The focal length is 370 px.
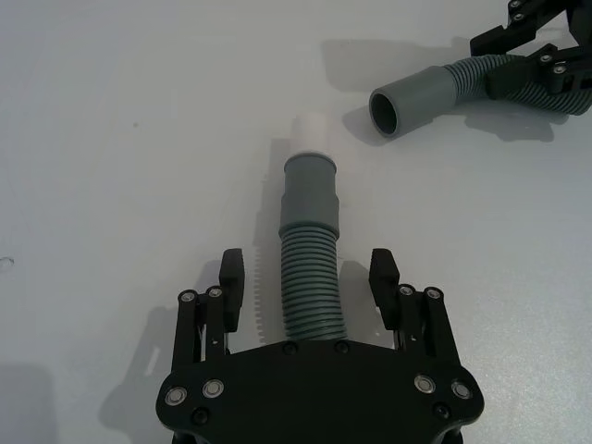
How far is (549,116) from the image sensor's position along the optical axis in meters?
0.23

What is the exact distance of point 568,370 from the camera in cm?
15.4

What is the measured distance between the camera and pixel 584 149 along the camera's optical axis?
22.1cm

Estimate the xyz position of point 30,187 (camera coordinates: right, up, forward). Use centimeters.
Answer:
(-11.1, 1.5, 15.1)

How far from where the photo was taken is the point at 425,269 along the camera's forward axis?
0.535 feet

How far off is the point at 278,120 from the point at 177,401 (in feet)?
0.45

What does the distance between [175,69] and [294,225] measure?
111 mm

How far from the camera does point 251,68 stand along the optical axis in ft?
0.65

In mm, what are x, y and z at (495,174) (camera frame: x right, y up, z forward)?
(110, 27, 198)

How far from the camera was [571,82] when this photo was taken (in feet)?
0.60

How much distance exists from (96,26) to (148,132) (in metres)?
0.08

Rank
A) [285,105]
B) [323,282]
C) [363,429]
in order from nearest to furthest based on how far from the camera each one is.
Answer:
[363,429] → [323,282] → [285,105]

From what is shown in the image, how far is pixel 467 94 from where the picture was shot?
189 mm

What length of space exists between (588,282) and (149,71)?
24.3 cm

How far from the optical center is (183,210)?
0.16 meters

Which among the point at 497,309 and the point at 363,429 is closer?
the point at 363,429

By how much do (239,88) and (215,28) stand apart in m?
0.05

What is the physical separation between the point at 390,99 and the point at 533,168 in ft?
0.33

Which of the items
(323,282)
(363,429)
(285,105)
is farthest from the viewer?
(285,105)

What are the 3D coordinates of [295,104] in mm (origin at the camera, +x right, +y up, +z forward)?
(0, 63, 193)

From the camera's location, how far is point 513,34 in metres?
0.20

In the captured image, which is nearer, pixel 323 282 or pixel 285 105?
pixel 323 282
